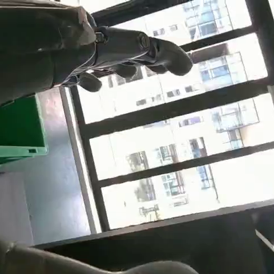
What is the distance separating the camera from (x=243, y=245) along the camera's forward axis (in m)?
0.349

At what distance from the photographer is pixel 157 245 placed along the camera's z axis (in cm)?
37.8

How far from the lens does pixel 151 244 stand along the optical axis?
380 millimetres

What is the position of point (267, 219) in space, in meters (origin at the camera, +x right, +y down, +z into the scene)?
(0.186, 0.118, 0.346)

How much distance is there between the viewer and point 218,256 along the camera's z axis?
0.355 metres

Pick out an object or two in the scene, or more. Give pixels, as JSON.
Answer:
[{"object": "window panes", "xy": [186, 143]}]

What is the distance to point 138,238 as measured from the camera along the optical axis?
385 mm

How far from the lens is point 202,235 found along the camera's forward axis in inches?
14.28

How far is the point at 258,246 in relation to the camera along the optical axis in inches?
13.58

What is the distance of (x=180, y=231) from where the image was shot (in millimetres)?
373
